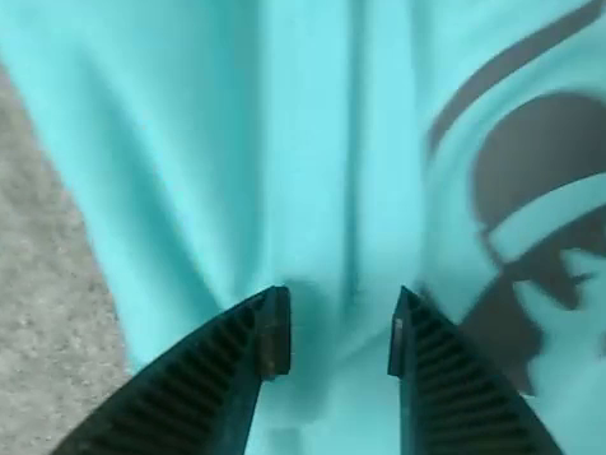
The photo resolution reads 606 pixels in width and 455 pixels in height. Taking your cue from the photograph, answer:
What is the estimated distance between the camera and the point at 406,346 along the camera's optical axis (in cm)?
11.0

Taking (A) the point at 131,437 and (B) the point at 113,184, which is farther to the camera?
(B) the point at 113,184

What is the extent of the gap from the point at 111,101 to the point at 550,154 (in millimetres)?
93

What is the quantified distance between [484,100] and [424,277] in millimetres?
42

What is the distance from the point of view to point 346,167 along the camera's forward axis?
12.2 centimetres

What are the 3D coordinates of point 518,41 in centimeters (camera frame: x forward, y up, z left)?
(11.5, 3.8, -4.4)

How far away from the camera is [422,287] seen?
0.434 feet

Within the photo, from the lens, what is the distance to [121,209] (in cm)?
12.6

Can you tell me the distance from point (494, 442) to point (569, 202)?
62mm

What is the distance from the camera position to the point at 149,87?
0.12 meters

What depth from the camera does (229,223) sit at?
0.13 meters

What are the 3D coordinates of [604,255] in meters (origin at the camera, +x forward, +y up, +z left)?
(0.127, -0.006, -0.068)

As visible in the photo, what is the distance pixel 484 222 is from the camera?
0.415 ft

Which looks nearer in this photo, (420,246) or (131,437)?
(131,437)

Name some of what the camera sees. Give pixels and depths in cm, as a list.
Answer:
- teal shirt [292,97]: 11.9 cm

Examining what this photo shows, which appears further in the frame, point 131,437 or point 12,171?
point 12,171

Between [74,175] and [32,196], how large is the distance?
17mm

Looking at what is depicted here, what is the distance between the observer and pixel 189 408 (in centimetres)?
9.4
